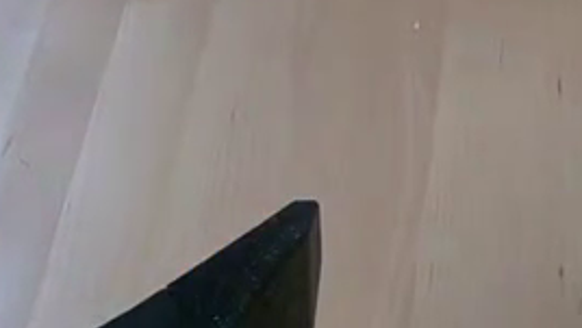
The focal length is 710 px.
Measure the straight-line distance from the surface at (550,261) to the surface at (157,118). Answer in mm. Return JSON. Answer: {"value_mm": 147}
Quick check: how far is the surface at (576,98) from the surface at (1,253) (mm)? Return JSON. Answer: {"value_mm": 213}
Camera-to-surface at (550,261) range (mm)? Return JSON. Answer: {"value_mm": 162}
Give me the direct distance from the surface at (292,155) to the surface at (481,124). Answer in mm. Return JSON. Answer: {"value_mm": 60}
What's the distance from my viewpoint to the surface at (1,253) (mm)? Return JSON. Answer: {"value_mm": 279}
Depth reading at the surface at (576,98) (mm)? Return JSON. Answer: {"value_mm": 170}
